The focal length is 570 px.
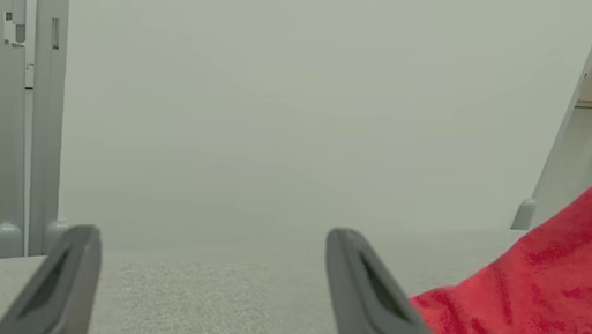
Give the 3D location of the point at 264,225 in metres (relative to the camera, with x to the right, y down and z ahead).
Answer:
(-0.050, 0.094, 0.909)

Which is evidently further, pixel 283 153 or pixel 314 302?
pixel 283 153

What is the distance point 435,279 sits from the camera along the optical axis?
1.650ft

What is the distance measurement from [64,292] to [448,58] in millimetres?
960

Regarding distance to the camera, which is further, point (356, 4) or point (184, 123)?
point (356, 4)

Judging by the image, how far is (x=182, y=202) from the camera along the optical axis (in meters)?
0.812

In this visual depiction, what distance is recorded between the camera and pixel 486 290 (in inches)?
13.69

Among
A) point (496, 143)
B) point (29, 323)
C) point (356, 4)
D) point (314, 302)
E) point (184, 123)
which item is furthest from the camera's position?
point (496, 143)

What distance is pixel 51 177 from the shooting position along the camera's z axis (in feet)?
2.281

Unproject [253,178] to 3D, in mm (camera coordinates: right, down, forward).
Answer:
(-65, 17, 862)

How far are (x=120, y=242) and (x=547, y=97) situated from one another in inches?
32.80

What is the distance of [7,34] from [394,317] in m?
0.651

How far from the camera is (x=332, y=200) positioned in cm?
96.3

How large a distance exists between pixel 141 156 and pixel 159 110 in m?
0.068

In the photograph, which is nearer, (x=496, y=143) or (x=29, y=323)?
(x=29, y=323)

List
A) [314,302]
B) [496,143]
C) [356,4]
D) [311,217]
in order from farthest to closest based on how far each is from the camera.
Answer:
[496,143]
[311,217]
[356,4]
[314,302]

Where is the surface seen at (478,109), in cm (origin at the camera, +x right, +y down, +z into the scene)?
(31.1, -9.8, 106.3)

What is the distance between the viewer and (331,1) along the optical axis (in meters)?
0.823

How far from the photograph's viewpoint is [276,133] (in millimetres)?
854

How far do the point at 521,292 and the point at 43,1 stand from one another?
0.565 m

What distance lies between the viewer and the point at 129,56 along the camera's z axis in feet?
2.283

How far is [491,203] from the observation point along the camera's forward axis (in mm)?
1188

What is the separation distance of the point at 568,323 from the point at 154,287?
254 mm
